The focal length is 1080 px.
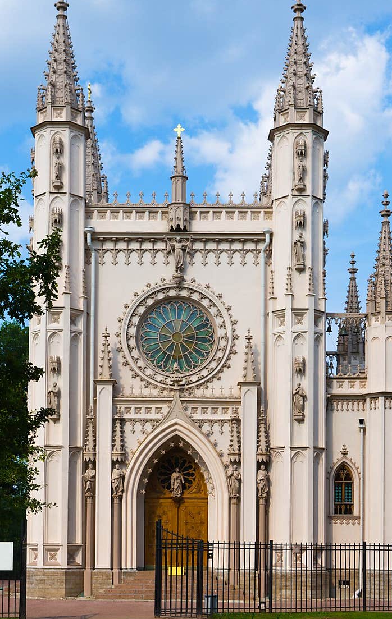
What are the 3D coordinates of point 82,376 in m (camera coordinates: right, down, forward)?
(-4.37, 2.58, 41.57)

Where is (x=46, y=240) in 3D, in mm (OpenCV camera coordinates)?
(-2751, -1274, 19902)

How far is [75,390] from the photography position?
41252mm

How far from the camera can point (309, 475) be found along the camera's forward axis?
40.1 metres

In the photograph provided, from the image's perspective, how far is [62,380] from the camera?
1606 inches

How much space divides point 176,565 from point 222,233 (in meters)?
15.2

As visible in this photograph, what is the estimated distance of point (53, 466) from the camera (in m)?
40.4

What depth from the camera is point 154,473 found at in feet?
139

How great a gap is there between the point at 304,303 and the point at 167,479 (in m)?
8.80

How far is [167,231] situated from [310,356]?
7674 millimetres

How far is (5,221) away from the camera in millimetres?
20200

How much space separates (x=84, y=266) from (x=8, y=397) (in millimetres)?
22284

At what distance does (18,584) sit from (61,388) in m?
9.18

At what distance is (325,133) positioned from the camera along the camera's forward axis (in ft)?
142

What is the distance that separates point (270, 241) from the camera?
141 ft

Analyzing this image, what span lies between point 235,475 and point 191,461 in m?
2.57

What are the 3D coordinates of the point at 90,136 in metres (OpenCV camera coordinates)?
(-4.61, -7.56, 47.01)

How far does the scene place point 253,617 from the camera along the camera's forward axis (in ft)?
94.8
